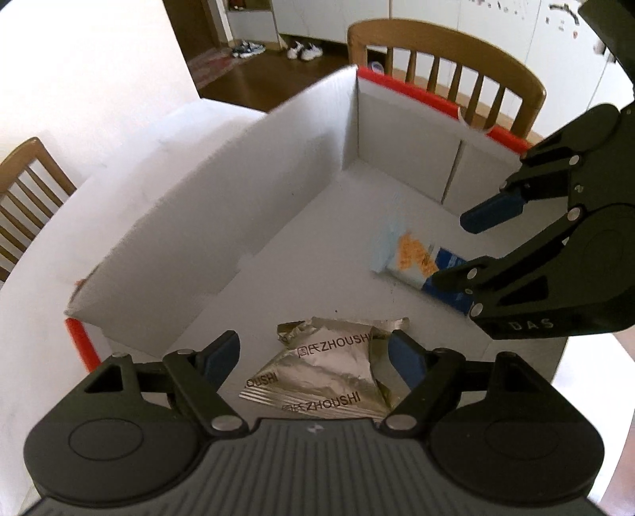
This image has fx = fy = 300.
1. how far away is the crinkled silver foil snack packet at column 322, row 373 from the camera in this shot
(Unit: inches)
6.3 in
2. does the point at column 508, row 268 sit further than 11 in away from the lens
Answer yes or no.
no
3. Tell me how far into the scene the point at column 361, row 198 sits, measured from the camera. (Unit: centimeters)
27.1 cm
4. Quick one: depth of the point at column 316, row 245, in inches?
10.0 in
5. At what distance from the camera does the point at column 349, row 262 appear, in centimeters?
24.4 cm
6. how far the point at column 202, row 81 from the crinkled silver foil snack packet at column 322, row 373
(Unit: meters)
2.463 m
